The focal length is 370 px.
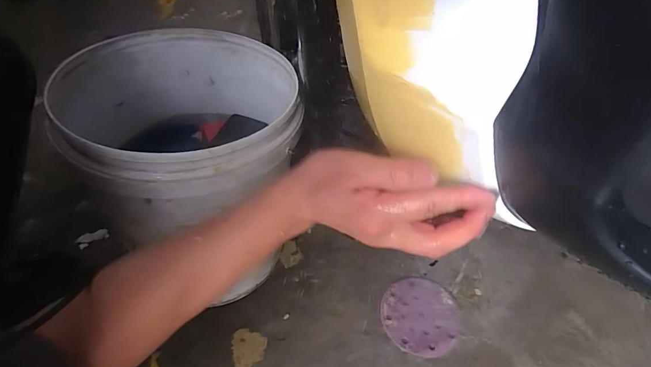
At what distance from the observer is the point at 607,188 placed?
0.570 ft

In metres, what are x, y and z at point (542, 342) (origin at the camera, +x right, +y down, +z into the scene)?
(0.387, 0.283, 0.645)

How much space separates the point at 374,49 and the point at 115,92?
0.497 metres

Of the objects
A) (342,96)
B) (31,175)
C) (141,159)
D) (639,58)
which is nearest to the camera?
(639,58)

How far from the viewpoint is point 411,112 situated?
9.71 inches

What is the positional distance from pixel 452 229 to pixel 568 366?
55.9 centimetres

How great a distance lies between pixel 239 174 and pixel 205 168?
0.040 metres

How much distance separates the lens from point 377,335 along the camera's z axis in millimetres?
641

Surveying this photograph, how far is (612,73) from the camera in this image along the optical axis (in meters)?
0.159

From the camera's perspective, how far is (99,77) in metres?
0.546

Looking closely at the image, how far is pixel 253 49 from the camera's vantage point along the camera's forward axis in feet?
1.942

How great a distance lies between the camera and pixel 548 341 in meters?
0.648

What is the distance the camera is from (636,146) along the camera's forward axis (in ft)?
0.527

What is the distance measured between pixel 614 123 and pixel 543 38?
56mm

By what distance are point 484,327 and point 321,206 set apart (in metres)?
0.538

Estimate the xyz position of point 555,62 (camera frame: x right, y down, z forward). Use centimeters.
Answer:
(11.9, -6.3, 18.2)

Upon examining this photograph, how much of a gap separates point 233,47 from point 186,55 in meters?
0.079

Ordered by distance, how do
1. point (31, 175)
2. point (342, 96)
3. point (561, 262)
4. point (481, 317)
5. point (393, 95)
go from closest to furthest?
point (393, 95)
point (342, 96)
point (481, 317)
point (561, 262)
point (31, 175)

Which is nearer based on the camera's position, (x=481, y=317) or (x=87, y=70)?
(x=87, y=70)

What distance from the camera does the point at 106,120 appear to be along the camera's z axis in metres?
0.579

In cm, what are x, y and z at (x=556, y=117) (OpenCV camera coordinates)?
(12.3, -3.5, 18.9)

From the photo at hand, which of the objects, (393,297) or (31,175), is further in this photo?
(31,175)

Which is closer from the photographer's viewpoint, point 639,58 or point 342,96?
point 639,58
